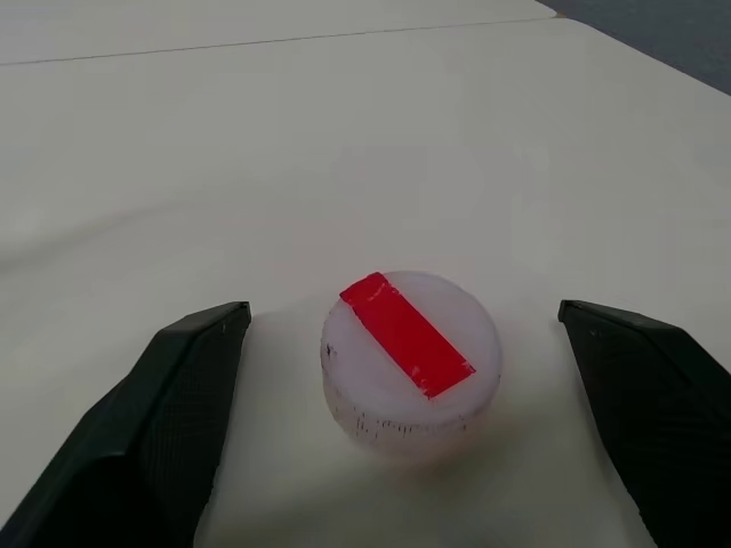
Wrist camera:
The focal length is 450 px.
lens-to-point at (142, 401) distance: 6.1 cm
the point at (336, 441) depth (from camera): 9.1 cm
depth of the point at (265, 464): 8.7 cm
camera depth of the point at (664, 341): 7.0 cm
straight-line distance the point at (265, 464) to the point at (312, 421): 1.2 cm
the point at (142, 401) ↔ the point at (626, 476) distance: 7.7 cm
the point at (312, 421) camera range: 9.3 cm
